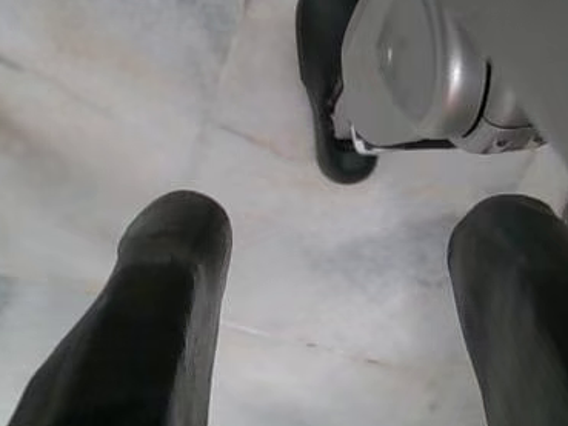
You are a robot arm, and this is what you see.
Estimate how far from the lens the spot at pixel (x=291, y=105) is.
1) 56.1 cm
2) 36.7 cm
1) 56.1 cm
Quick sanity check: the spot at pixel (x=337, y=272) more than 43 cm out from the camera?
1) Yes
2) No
1) Yes
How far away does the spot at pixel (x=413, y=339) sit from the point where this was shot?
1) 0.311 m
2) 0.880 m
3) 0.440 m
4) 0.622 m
4) 0.622 m
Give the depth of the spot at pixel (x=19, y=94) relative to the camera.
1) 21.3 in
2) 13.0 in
1) 21.3 in
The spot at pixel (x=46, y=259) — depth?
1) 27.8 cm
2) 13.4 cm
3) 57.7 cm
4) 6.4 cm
3) 57.7 cm
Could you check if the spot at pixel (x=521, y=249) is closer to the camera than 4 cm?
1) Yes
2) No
2) No
